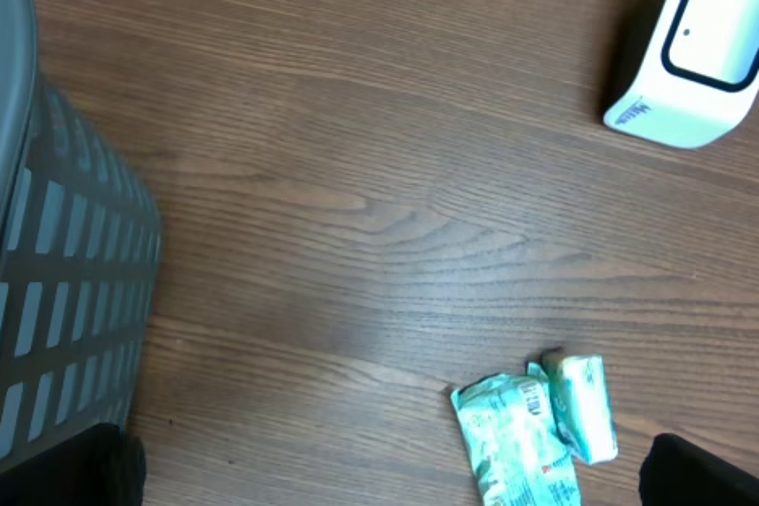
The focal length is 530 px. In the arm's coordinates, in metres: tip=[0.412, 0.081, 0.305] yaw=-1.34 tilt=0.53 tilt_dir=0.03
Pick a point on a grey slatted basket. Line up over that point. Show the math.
Grey slatted basket: at (15, 336)
Spot straight below the gripper: (338, 338)
Offset right in the picture ~ -0.114 m
Offset up in the picture ~ 0.016 m
Picture right, in the arm's axes = (cos(yaw), sin(yaw)) = (cos(-1.34), sin(-1.34)) = (0.229, -0.973)
Picture up, in the arm's axes = (-sin(yaw), cos(yaw)) = (0.973, 0.229)
Move = offset right * picture right + offset up * picture up = -0.114 * (0.229, -0.973) + 0.016 * (0.973, 0.229) = (-0.011, 0.115) m
Goal = tip + move = (0.412, 0.081) + (-0.011, 0.115) = (0.401, 0.196) m
Length of the move = sqrt((-0.011)**2 + 0.115**2) = 0.116 m
Lined up already (within 0.02 m)? 0.116 >= 0.02, so no
